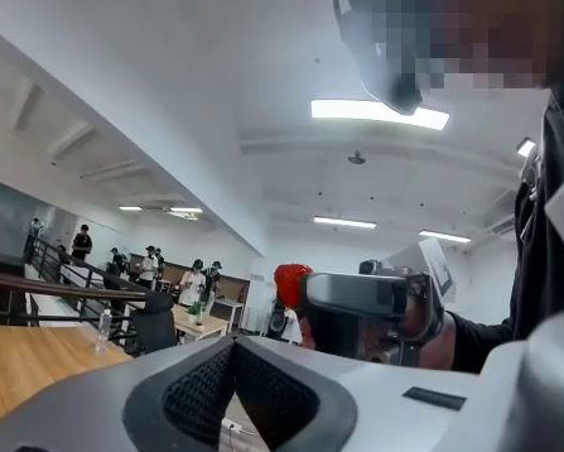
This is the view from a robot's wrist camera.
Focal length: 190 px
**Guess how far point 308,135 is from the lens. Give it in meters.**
2.403 meters

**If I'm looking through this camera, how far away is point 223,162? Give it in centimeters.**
220.9 centimeters

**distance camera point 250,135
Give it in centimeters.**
250.6 centimeters

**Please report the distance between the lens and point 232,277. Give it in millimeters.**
4294 millimeters

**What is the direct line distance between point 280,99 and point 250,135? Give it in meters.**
0.695 meters

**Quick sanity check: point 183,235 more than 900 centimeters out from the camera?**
no

